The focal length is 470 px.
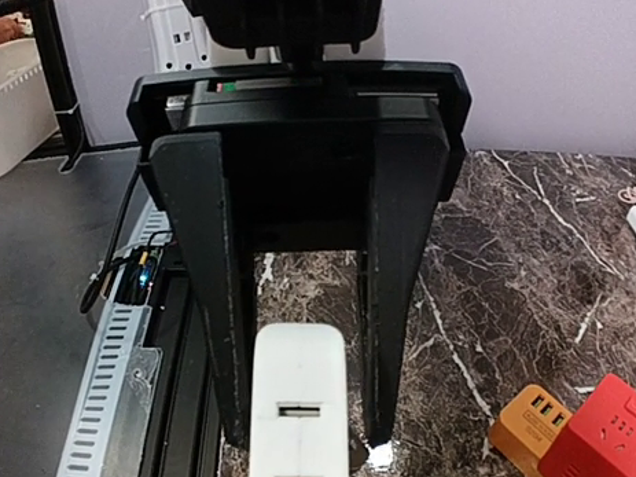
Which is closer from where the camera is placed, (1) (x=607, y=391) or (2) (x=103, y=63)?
(1) (x=607, y=391)

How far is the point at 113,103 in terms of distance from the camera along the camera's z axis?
668 millimetres

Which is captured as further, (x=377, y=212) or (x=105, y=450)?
(x=105, y=450)

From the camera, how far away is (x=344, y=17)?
8.5 cm

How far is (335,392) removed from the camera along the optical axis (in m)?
0.078

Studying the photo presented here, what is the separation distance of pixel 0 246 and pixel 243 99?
21.45 inches

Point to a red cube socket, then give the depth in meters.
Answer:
(606, 441), 0.221 meters

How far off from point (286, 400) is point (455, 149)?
9.8 cm

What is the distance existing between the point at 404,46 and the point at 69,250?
0.518m

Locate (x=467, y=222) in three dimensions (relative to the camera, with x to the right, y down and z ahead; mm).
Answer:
(175, -21, 535)

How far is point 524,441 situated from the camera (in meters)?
0.286

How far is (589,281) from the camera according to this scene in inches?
17.95

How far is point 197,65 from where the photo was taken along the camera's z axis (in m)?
0.413

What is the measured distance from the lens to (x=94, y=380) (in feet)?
1.181

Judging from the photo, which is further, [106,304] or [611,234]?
[611,234]

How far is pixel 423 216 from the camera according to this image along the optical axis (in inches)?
4.39

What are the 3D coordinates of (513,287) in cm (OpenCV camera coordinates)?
(19.8, 4.8, 44.9)

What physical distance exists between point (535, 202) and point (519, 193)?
1.02 inches
